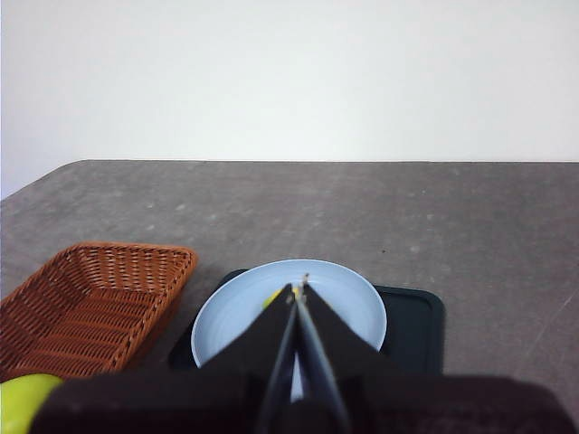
Please determine how far apart the basket seen at column 90, row 302 and the plate seen at column 236, row 311 are. I need it in millimeters. Answer in JSON.
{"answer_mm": 195}
Please determine how far apart the spot at pixel column 376, row 359 and the spot at pixel column 282, row 221 are. I need it in millimeters. Answer in JSON.
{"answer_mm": 550}
Please determine how far apart the spot at pixel column 435, row 37 and the spot at pixel column 215, row 389 are. I need it in millimeters. Answer in JSON.
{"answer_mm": 697}
Please determine how far apart the spot at pixel column 174, row 237 and the spot at pixel column 520, row 127 are. I need it in millimeters. Answer in JSON.
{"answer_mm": 587}
Which one is less deep in the scene, the spot at pixel column 174, row 237 or the plate seen at column 236, row 311? Answer in JSON.
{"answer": "plate seen at column 236, row 311"}
Check whether the distance from the camera to the basket seen at column 90, row 302 exceeds 930 mm. Answer in JSON.
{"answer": false}
What's the camera's distance to the spot at pixel column 215, row 389? I need it in millimeters. Answer in JSON.
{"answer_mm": 55}
depth of the spot at pixel column 130, row 158
I need it in millimeters. Answer in JSON.
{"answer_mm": 941}
